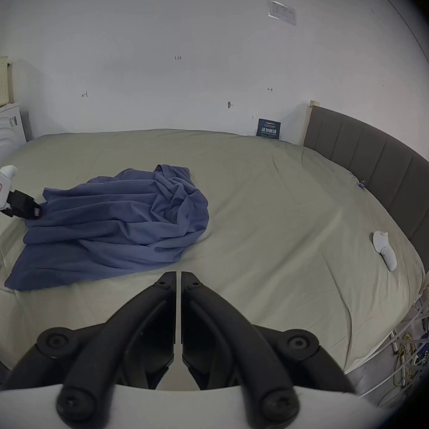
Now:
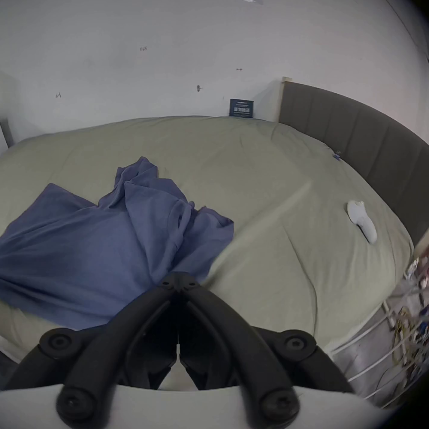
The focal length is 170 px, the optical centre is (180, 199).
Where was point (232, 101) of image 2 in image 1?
[260, 121]
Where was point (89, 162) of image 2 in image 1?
[121, 168]
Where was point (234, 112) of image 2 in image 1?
[261, 132]
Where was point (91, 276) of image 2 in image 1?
hidden
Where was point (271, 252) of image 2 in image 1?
[315, 279]
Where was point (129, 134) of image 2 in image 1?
[160, 144]
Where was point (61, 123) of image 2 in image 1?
[85, 123]
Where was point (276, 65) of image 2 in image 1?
[305, 88]
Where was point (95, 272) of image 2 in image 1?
hidden
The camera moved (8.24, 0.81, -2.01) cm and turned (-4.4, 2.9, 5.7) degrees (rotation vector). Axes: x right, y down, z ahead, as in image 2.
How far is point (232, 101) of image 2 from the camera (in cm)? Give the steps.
Same point in image 1: (260, 121)
Lens distortion: too large to triangulate
Depth: about 100.4 cm
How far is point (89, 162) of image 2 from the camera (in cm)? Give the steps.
Same point in image 1: (121, 168)
Lens distortion: too large to triangulate
Depth: about 51.3 cm
